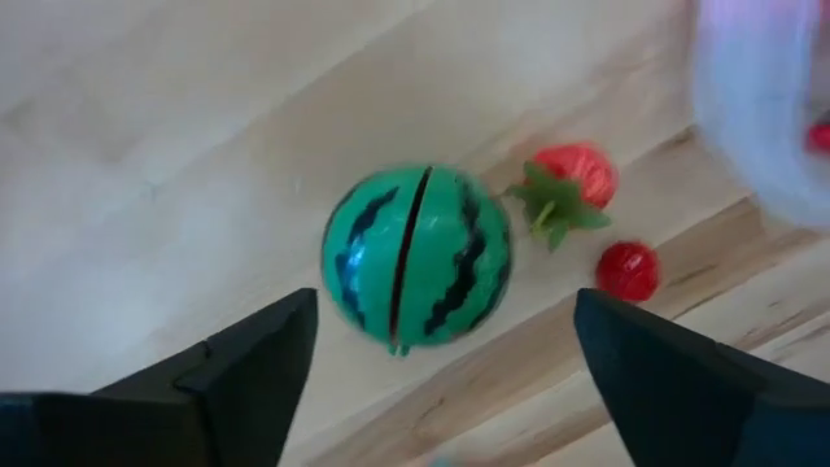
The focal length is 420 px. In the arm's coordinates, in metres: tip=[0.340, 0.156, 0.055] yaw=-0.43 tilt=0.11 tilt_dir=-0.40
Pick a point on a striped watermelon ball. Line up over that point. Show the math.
Striped watermelon ball: pixel (416, 239)
Going straight down, the gripper lands at: (450, 293)
Gap right in the image ≈ -0.009 m
Gap up in the image ≈ 0.015 m
Image right, in the arm's axes = (cos(yaw), sin(yaw)) = (cos(-0.43), sin(-0.43)) = (0.909, -0.417)
Image up, in the arm's axes = (-sin(yaw), cos(yaw)) = (0.417, 0.909)
Move = gap right · image right + gap up · image up = -0.009 · (0.909, -0.417) + 0.015 · (0.417, 0.909) = (-0.002, 0.017) m
Goal = tip + move = (0.340, 0.156) + (-0.002, 0.017) = (0.338, 0.173) m
Length of the move = √((-0.002)² + 0.017²) = 0.017 m
Already lined up (within 0.02 m)? 0.017 < 0.02, so yes
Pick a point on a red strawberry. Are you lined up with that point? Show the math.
Red strawberry: pixel (629, 265)
Going straight down, the gripper lands at: (450, 293)
Gap right in the image ≈ 0.083 m
Gap up in the image ≈ -0.015 m (measured in the arm's xy plane; from this camera angle, the point appears above the landing spot)
Image right, in the arm's axes = (cos(yaw), sin(yaw)) = (cos(-0.43), sin(-0.43)) = (0.909, -0.417)
Image up, in the arm's axes = (-sin(yaw), cos(yaw)) = (0.417, 0.909)
Move = gap right · image right + gap up · image up = 0.083 · (0.909, -0.417) + (-0.015) · (0.417, 0.909) = (0.069, -0.048) m
Goal = tip + move = (0.340, 0.156) + (0.069, -0.048) = (0.409, 0.108) m
Length of the move = √(0.069² + (-0.048)²) = 0.084 m
Lined up (within 0.02 m)? 0.084 ≥ 0.02, so no
